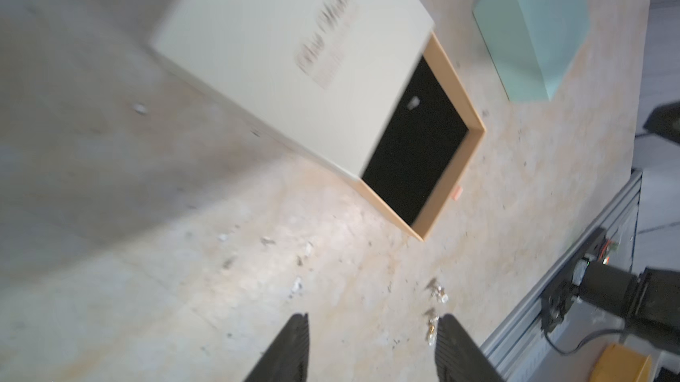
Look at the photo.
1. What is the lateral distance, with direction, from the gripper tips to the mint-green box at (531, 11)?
right by 4.7 inches
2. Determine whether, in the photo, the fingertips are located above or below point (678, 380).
above
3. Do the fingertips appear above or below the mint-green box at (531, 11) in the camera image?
below
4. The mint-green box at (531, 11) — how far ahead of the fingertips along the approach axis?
roughly 6.2 inches
